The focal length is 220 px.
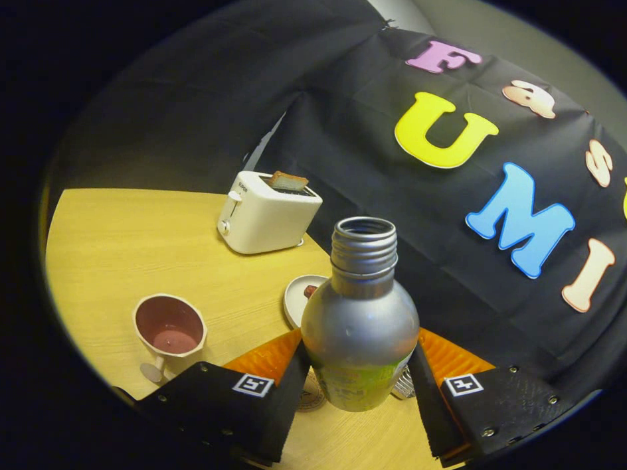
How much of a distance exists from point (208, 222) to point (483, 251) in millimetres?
798

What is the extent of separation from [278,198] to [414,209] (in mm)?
409

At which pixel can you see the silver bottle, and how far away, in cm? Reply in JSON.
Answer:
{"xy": [360, 321], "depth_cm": 8.7}

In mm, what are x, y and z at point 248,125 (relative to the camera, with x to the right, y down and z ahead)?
(-329, -566, 848)

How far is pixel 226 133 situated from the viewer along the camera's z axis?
0.81 metres

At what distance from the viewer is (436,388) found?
5.9cm

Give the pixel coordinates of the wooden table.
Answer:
[131, 241]

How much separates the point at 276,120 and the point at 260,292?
927 millimetres

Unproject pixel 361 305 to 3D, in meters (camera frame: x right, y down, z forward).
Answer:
(0.020, 0.036, 0.090)

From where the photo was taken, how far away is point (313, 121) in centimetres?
82.4

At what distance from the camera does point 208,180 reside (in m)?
0.92

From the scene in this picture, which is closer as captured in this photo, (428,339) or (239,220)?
(428,339)

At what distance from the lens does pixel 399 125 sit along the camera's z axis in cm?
62.6

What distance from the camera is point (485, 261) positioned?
487mm

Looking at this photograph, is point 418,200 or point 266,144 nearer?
point 418,200

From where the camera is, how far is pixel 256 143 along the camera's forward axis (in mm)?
950

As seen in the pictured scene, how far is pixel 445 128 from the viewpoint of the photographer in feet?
1.78

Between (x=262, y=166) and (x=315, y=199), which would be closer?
(x=315, y=199)
